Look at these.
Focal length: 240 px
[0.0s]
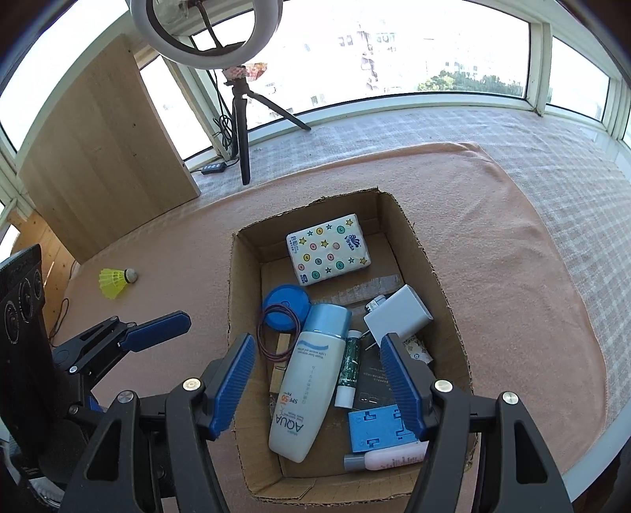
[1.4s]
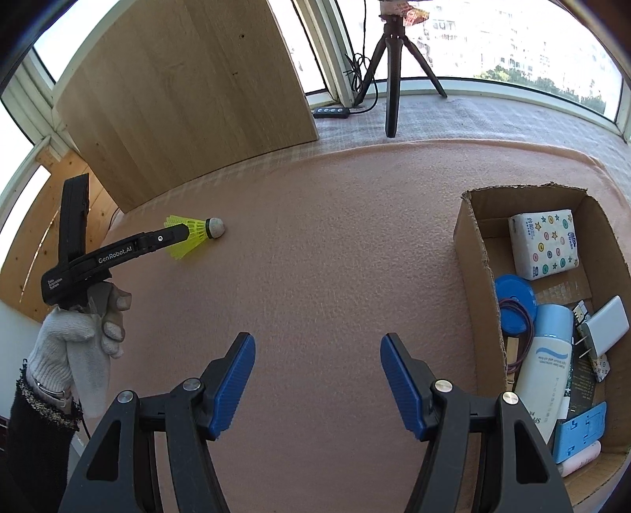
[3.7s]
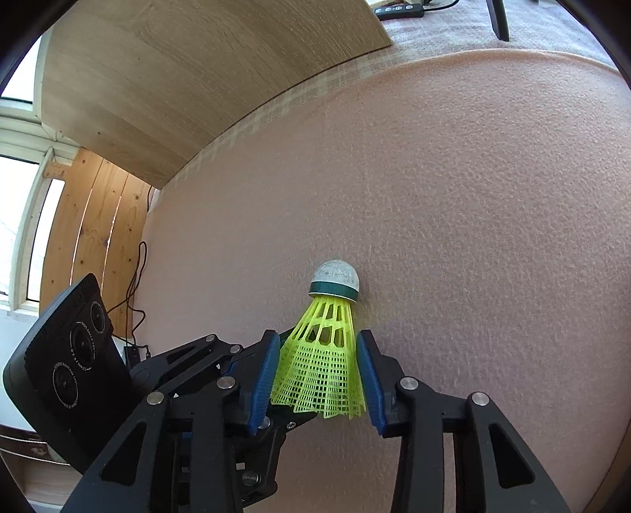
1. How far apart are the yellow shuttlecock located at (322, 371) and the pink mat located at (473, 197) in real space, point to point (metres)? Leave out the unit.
0.119
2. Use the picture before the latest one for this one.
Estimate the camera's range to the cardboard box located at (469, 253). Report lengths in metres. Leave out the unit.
0.155
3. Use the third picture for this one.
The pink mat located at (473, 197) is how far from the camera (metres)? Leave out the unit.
0.107
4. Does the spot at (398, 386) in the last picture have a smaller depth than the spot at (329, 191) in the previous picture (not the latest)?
Yes.
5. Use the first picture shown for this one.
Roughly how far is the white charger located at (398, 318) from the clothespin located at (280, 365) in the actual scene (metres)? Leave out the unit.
0.116
